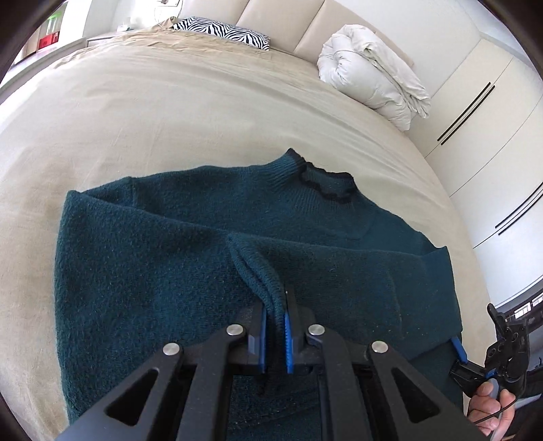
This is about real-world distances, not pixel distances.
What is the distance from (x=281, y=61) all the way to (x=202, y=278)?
44.59 inches

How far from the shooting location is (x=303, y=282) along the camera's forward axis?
0.140m

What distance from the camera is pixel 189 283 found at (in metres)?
0.117

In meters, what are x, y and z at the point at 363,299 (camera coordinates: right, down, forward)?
(0.078, 0.057, 0.158)

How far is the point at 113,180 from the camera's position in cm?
13.9

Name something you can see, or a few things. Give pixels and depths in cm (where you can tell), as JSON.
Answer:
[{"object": "beige bed sheet", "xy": [169, 112], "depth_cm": 21.8}, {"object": "dark teal knitted sweater", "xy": [169, 271], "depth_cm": 11.6}, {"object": "sleeve", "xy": [257, 271], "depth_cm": 11.9}, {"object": "folded white duvet", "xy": [373, 81], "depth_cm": 75.1}, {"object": "zebra pillow", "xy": [221, 32]}]

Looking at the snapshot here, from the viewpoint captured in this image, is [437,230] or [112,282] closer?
[112,282]

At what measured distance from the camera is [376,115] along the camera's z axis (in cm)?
87.1

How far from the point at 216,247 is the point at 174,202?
0.164 feet

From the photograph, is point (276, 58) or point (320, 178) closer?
point (320, 178)

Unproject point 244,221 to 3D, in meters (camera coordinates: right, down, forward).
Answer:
(-0.022, -0.009, 0.163)

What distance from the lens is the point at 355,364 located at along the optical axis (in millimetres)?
61

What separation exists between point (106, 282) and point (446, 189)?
206.9 cm

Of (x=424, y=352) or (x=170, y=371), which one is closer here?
(x=170, y=371)

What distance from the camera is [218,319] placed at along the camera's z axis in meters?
0.110

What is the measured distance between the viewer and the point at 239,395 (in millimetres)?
87

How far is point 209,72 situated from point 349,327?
53.0cm

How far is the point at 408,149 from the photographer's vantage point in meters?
0.790
